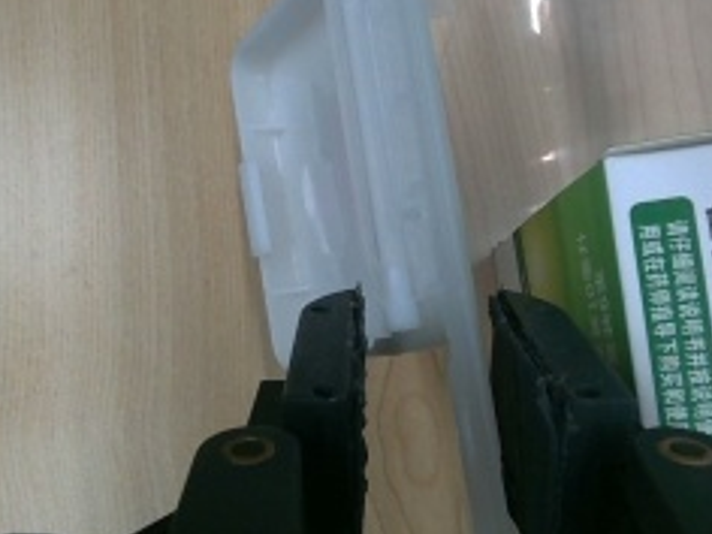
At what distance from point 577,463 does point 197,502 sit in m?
0.04

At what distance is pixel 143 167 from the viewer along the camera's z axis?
7.60 inches

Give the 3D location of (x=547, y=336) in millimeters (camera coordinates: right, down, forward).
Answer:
(25, 9, 86)

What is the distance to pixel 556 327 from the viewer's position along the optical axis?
3.48 inches

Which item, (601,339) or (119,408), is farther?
(119,408)

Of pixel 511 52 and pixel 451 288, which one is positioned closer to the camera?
pixel 451 288

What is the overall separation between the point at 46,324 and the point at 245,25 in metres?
0.10

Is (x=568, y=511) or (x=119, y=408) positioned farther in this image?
(x=119, y=408)

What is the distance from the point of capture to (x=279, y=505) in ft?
0.20

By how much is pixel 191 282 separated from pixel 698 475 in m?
0.15

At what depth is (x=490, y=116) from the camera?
0.620 feet

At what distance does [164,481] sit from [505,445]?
0.403ft

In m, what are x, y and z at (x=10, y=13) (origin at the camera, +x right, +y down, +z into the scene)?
(-0.103, -0.075, 0.200)

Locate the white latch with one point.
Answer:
[348, 170]

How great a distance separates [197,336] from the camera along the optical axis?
7.35 inches

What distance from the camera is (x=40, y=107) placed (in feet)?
0.65

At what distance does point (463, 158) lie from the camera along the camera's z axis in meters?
0.19

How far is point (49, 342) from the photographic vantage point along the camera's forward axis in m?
0.19
